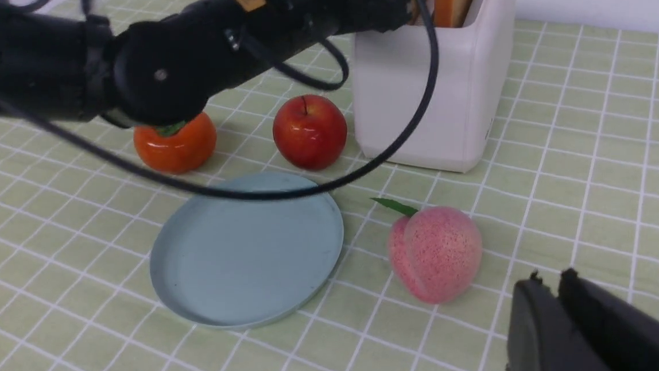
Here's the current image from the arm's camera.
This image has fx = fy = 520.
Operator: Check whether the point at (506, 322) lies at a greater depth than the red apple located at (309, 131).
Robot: no
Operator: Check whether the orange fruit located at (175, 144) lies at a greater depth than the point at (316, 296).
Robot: yes
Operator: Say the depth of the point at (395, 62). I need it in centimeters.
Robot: 45 centimeters
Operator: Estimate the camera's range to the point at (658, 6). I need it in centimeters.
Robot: 65 centimeters
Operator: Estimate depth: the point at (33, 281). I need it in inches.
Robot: 21 inches
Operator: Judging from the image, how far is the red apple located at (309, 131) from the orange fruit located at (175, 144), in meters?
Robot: 0.15 meters
